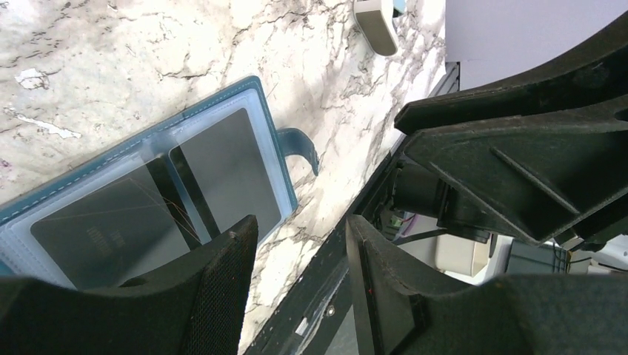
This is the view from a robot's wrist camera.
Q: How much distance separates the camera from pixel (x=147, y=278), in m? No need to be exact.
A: That's 0.08 meters.
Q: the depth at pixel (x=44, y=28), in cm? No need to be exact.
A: Estimated at 11 centimeters.
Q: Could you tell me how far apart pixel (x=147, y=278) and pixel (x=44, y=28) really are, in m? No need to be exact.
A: Roughly 0.10 meters.
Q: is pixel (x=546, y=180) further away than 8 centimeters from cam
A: Yes.
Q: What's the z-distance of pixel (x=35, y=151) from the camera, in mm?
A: It's 118 millimeters away.
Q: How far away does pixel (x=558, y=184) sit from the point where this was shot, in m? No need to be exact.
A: 0.14 meters, roughly.
